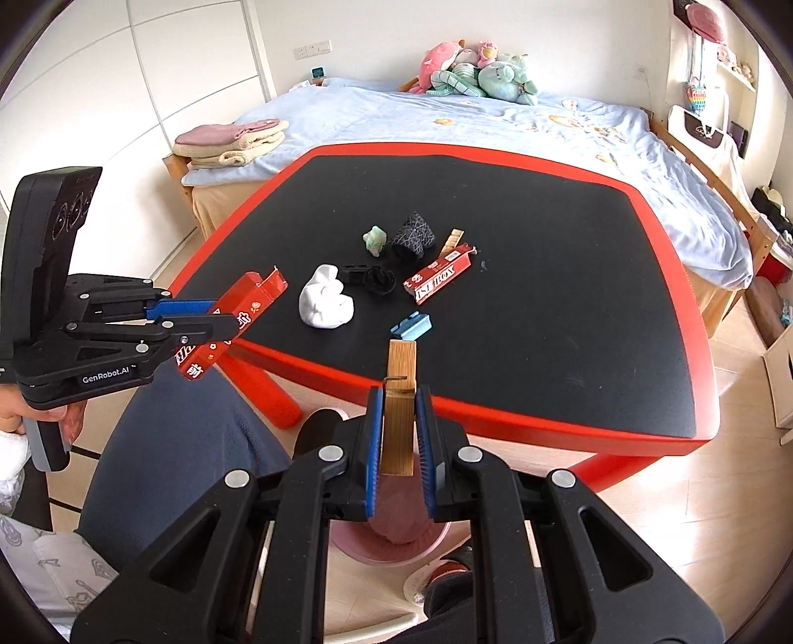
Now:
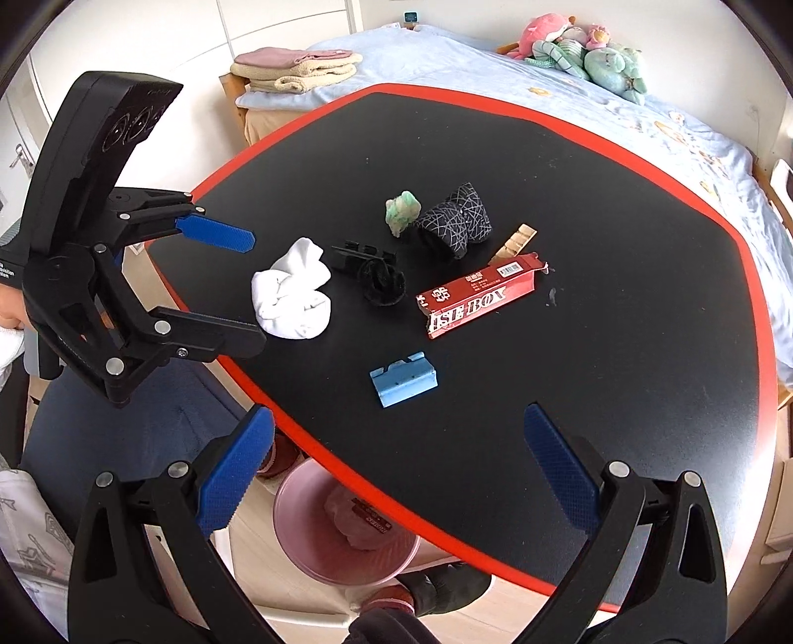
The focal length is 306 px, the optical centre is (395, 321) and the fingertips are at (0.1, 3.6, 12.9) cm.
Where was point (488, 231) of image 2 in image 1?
[433, 239]
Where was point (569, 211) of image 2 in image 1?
[483, 212]
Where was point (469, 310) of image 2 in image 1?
[435, 283]
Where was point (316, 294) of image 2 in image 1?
[341, 296]
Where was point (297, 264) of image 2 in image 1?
[324, 280]
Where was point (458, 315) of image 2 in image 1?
[430, 287]
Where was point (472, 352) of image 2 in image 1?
[446, 305]
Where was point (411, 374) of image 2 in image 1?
[415, 323]
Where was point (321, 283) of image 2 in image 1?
[340, 291]
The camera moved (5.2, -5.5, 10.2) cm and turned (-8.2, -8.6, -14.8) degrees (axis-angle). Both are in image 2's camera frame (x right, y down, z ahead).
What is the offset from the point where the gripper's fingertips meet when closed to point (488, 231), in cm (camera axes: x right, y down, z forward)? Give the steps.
Same point in image 1: (433, 239)
Lens distortion: small
Without the rotation = (433, 239) rotated by (8.2, 8.6, 14.8) degrees = (511, 206)
Parallax in y = 206 - 231 = -25 px
Pixels from centre = 206 - 321 = -115 px
Depth = (focal length * move down - pixels from centre * move ahead) / parallax = (306 * (-5.5) - (-115) * 10.2) / (-25) = (-1683 - (-1173)) / (-25) = -510 / (-25) = 20.4 cm
Right of the camera ≈ 6.6 cm
Down from the camera ≈ -6.4 cm
From the fingertips = (right, down, depth) - fingertips = (6.6, -6.4, 20.4) - (0.1, 3.6, 12.9) = (6.5, -10.0, 7.5) cm
If I closed now, would that point be between the fingertips? no
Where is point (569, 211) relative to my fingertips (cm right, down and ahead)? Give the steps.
Same point in image 1: (483, 212)
Lens distortion: too large to triangulate
Depth ≈ 23.0 cm
Right of the camera ≈ 15.6 cm
Down from the camera ≈ -9.9 cm
From the fingertips = (right, down, depth) - fingertips = (15.6, -9.9, 23.0) - (0.1, 3.6, 12.9) = (15.5, -13.5, 10.1) cm
If I closed now, would that point be between the fingertips? no
